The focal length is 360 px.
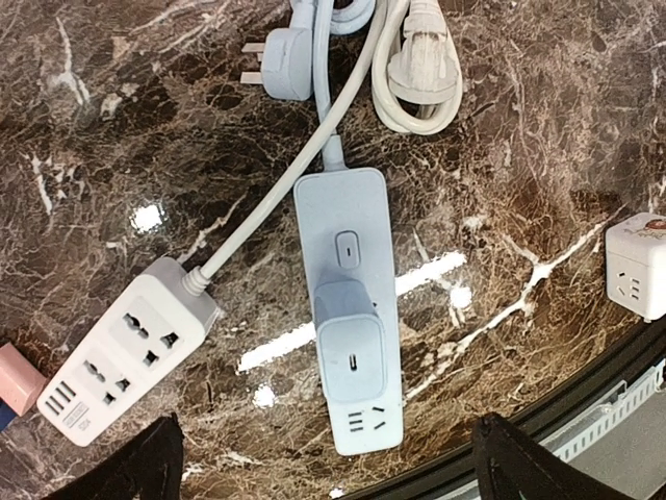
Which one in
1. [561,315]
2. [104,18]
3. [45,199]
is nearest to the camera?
[104,18]

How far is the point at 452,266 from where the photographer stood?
0.677 ft

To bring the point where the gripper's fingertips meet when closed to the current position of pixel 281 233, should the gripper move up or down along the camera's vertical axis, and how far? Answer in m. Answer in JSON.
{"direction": "up", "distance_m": 0.064}

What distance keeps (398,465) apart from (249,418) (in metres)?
0.125

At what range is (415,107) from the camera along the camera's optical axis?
0.553 feet

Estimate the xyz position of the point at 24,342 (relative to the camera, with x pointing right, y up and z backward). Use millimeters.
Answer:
(-229, -69, -199)

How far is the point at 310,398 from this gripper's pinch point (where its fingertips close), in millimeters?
137

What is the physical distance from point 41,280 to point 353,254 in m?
0.208

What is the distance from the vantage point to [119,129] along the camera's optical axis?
0.567ft

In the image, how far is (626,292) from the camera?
0.192 m

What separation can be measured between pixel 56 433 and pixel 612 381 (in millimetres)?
511

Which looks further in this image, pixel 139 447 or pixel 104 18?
pixel 104 18

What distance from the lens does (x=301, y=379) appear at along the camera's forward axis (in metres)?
0.218

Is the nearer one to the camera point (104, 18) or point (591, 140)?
point (104, 18)

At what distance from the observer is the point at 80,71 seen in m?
0.161

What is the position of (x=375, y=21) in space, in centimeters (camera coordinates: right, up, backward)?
(2.6, 11.7, -15.6)

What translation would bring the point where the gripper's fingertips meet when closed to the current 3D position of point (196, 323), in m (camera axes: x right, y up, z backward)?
(-0.068, 0.017, -0.079)

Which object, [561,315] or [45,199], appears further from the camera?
[561,315]

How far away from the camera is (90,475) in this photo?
0.056m

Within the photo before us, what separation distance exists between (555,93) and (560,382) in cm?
22.5

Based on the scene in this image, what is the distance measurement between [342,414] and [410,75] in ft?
0.594

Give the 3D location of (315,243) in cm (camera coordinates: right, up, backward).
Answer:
(-0.4, 0.4, -16.9)

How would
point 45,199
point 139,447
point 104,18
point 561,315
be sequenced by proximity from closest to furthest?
1. point 139,447
2. point 104,18
3. point 45,199
4. point 561,315

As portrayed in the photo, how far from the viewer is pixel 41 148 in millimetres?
170

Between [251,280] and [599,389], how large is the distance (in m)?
0.325

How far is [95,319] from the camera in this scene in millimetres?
199

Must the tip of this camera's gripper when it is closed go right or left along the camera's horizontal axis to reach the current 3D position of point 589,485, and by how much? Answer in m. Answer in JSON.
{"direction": "right", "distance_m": 0.052}
